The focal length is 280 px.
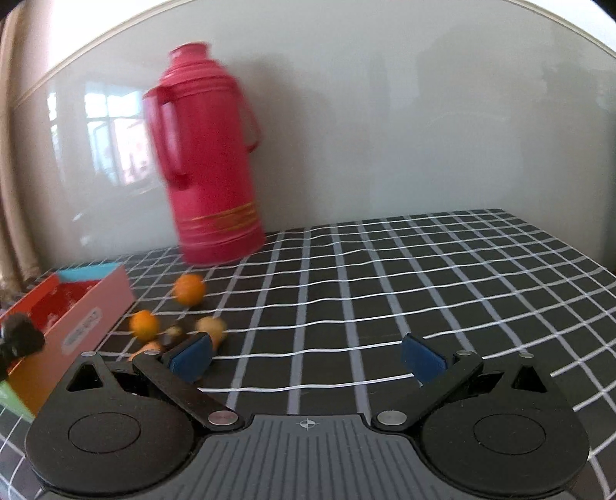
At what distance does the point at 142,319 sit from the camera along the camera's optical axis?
25.4 cm

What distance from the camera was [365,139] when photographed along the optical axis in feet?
1.597

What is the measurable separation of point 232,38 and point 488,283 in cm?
58.5

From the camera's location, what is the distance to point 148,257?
51.0 centimetres

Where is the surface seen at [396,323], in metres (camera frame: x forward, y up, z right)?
(0.248, -0.053, 0.081)

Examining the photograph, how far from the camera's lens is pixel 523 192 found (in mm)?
504

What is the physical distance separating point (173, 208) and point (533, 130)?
0.761 m

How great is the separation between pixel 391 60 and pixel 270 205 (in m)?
0.372

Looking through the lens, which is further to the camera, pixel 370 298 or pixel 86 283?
pixel 86 283

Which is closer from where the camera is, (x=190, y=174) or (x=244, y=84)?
(x=190, y=174)

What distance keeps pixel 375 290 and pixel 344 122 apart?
33.5cm

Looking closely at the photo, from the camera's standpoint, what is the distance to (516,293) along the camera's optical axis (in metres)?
0.250

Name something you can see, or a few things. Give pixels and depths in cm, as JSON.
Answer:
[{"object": "box", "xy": [81, 308], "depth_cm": 24.0}]

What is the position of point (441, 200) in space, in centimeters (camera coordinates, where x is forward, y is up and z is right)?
(52.4, 13.0, 27.2)

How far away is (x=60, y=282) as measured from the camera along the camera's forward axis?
1.122 feet

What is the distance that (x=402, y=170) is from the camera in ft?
1.660

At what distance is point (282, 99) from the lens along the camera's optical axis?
46.1 centimetres

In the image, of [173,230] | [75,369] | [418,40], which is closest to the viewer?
[75,369]
